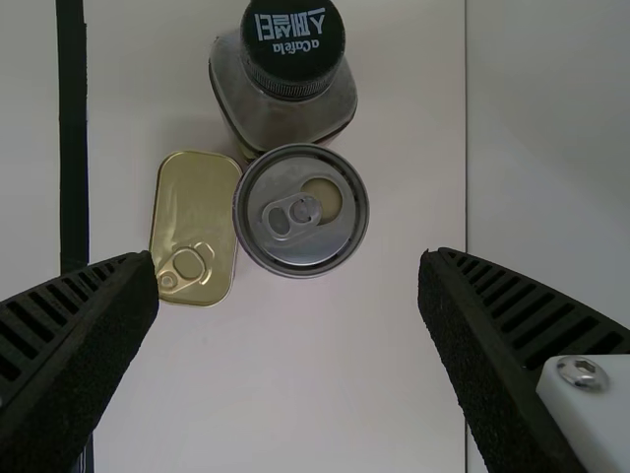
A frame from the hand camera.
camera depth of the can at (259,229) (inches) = 6.1
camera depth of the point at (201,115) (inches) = 11.7
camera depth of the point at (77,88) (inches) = 11.2
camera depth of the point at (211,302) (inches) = 10.0
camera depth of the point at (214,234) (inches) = 10.0
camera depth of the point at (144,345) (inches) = 11.5
